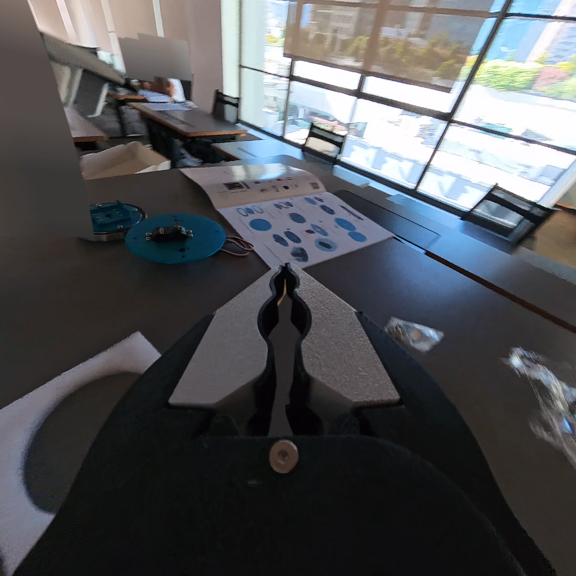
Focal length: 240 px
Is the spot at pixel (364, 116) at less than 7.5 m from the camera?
Yes.

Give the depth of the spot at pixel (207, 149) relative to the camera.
2.56 m.

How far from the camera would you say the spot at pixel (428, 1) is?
2.41 m.

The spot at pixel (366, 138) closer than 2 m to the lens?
No.

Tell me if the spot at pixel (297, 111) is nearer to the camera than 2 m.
No.

